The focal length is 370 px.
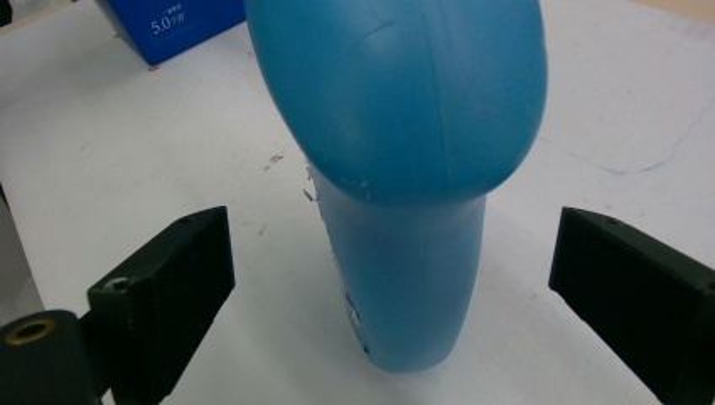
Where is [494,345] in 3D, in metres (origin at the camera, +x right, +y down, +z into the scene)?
(0.066, 0.068, 0.174)

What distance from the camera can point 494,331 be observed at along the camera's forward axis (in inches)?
7.01

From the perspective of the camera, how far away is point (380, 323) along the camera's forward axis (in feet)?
0.39

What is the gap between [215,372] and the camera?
0.18 m

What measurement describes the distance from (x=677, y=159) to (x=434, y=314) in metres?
0.22

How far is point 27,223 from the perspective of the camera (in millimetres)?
252

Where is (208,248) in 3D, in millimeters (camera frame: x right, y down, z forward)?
(-34, 11, 84)

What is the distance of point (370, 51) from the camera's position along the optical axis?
52 mm

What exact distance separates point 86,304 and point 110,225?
0.182 feet

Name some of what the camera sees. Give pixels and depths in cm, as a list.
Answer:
- bottle (405, 169): 5.6 cm

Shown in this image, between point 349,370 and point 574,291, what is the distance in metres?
0.12

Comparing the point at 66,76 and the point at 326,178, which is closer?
the point at 326,178

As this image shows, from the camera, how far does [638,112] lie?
9.92 inches

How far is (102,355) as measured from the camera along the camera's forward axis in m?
0.06

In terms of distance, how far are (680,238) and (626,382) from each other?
0.292 feet

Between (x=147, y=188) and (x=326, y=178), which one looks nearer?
(x=326, y=178)

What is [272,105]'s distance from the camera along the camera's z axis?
0.975 ft

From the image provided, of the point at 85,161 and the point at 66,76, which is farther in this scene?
the point at 66,76
